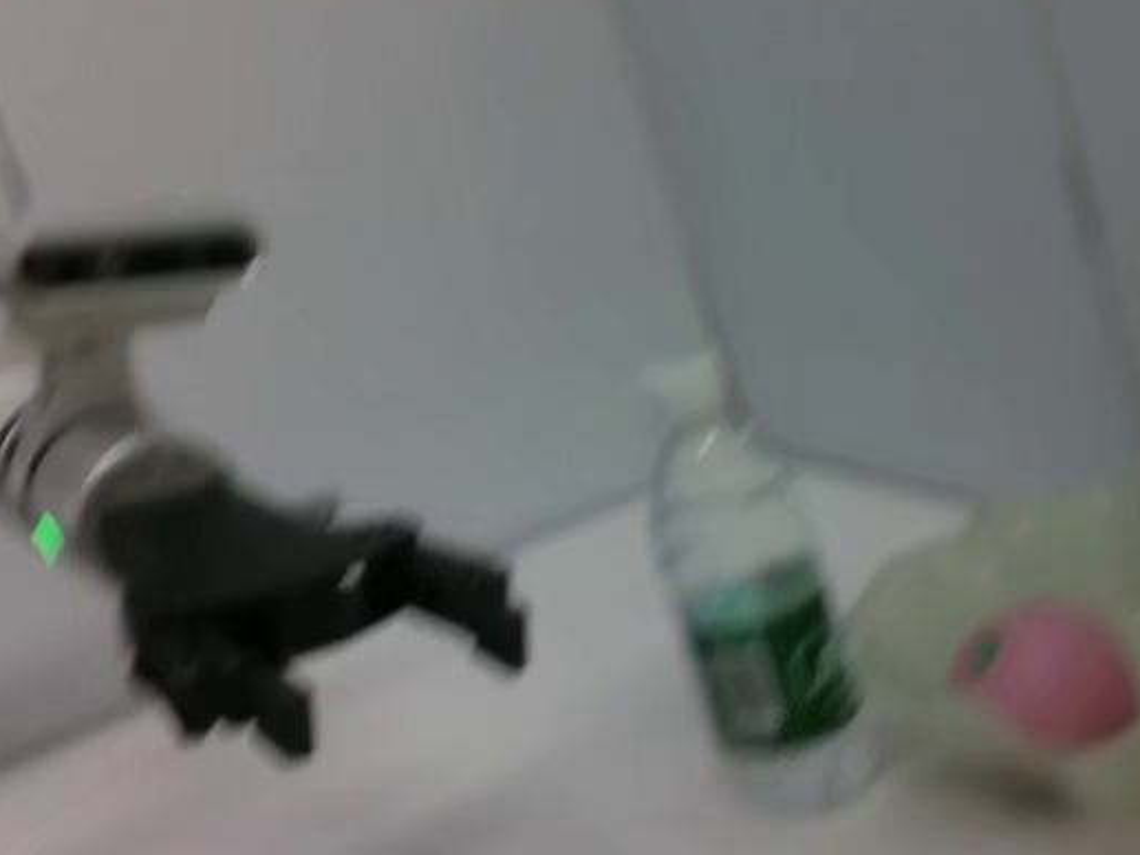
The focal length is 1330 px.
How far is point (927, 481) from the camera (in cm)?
79.2
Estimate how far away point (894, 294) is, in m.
0.754
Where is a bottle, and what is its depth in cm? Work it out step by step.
Location: (739, 556)
Opposite edges: (675, 363), (821, 808)
Apparent size = √((821 - 675)² + (808 - 363)²) = 468 px
Actual size ≈ 17.5 cm
Depth = focal length × actual size / apparent size = 1330 × 17.5 / 468 = 49.7 cm
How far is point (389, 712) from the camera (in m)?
0.708
